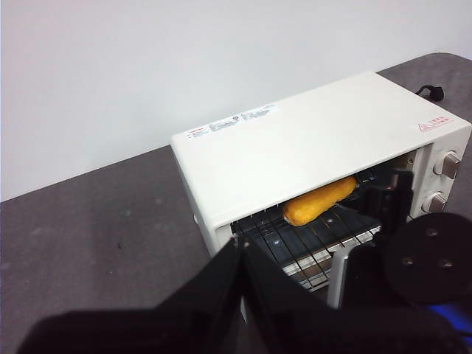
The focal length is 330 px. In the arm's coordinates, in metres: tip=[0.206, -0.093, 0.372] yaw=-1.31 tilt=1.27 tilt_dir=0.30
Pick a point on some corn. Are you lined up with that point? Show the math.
Corn: at (318, 201)
Going straight down, the gripper lands: below the picture
Error right in the picture ≈ 0.069 m
Error up in the picture ≈ 0.230 m
Picture right, in the arm's axes = (cos(yaw), sin(yaw)) = (cos(-1.31), sin(-1.31)) = (0.258, -0.966)
Picture up, in the arm's axes = (-sin(yaw), cos(yaw)) = (0.966, 0.258)
Move = error right · picture right + error up · picture up = 0.069 · (0.258, -0.966) + 0.230 · (0.966, 0.258) = (0.240, -0.007) m
Goal = tip + move = (0.206, -0.093) + (0.240, -0.007) = (0.446, -0.100) m
Length of the move = √(0.240² + (-0.007)²) = 0.240 m
Lined up (within 0.02 m)? 0.240 ≥ 0.02, so no
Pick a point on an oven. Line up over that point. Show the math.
Oven: at (309, 139)
Going straight down, the gripper lands: below the picture
Error right in the picture ≈ 0.070 m
Error up in the picture ≈ 0.302 m
Picture right, in the arm's axes = (cos(yaw), sin(yaw)) = (cos(-1.31), sin(-1.31)) = (0.258, -0.966)
Picture up, in the arm's axes = (-sin(yaw), cos(yaw)) = (0.966, 0.258)
Move = error right · picture right + error up · picture up = 0.070 · (0.258, -0.966) + 0.302 · (0.966, 0.258) = (0.310, 0.010) m
Goal = tip + move = (0.206, -0.093) + (0.310, 0.010) = (0.516, -0.083) m
Length of the move = √(0.310² + 0.010²) = 0.310 m
Lined up already (within 0.02 m)? 0.310 ≥ 0.02, so no
